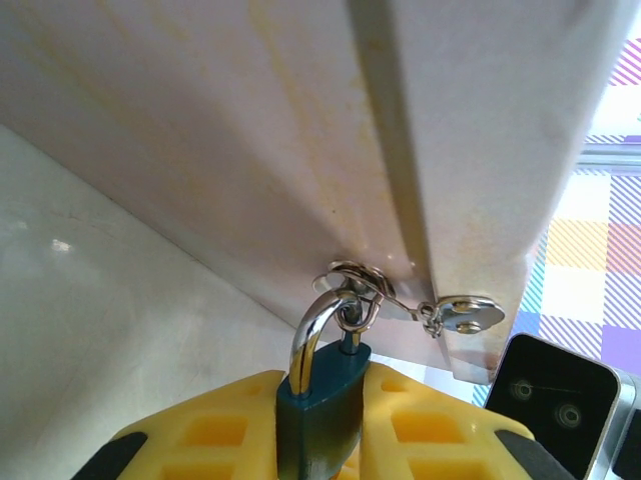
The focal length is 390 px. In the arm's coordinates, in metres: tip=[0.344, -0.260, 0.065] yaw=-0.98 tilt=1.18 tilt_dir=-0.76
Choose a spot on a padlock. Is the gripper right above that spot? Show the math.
Padlock: at (318, 397)
Spot straight below the gripper: (170, 352)
Gap right in the image ≈ -0.013 m (measured in the arm's xy plane; from this camera angle, the point appears right of the landing spot)
Gap up in the image ≈ 0.009 m (measured in the arm's xy plane; from this camera angle, the point appears below the landing spot)
Image right, in the arm's axes = (cos(yaw), sin(yaw)) = (cos(-0.98), sin(-0.98)) = (0.557, -0.830)
Image up, in the arm's axes = (-sin(yaw), cos(yaw)) = (0.830, 0.557)
Move = gap right × image right + gap up × image up = -0.013 × (0.557, -0.830) + 0.009 × (0.830, 0.557) = (0.000, 0.016) m
New position = tip + move = (0.344, -0.260) + (0.000, 0.016) = (0.344, -0.244) m
Length of the move = √(0.000² + 0.016²) = 0.016 m
Lined up (within 0.02 m)? 0.016 < 0.02, so yes
